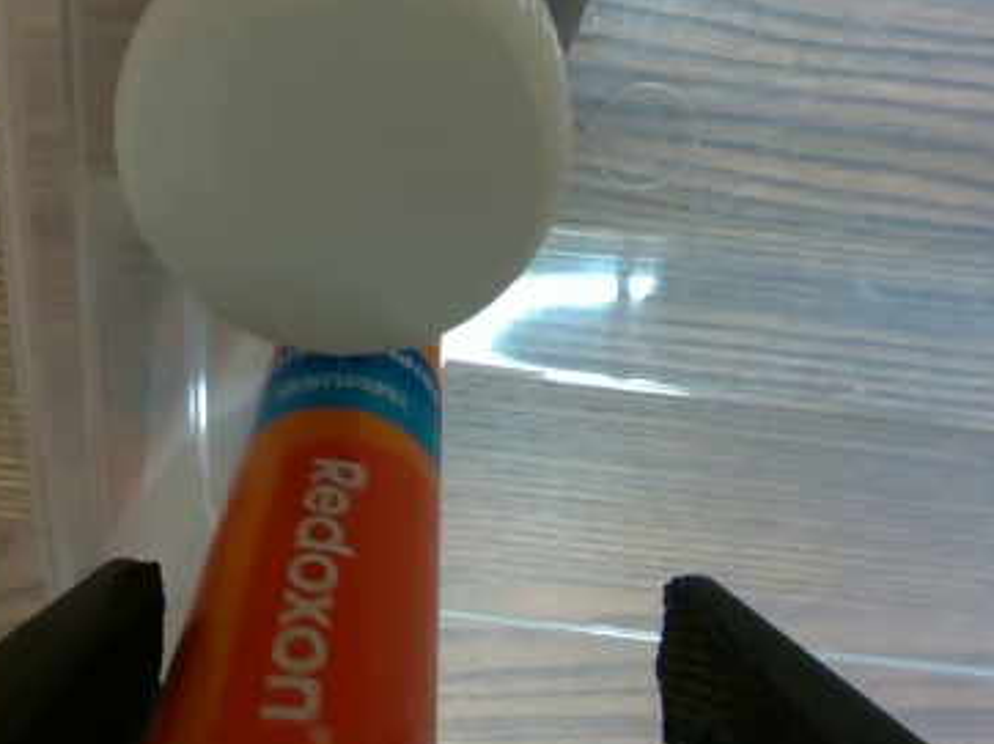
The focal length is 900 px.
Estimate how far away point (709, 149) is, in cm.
17.1
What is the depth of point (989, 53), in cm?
16.1
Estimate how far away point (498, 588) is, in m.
0.225
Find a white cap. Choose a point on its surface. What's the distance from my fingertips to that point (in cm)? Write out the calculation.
Where the fingertips would meet: at (399, 609), depth ~ 9.5 cm
White cap: at (344, 89), depth ~ 5.4 cm
Forward = object depth - fingertip depth = 5.4 - 9.5 = -4.1 cm
Right of the fingertips ~ -0.3 cm
Down from the fingertips ~ -4.6 cm
Total distance = sqrt(forward**2 + right**2 + down**2) = sqrt((-4.1)**2 + (-0.3)**2 + (-4.6)**2) = 6.2 cm
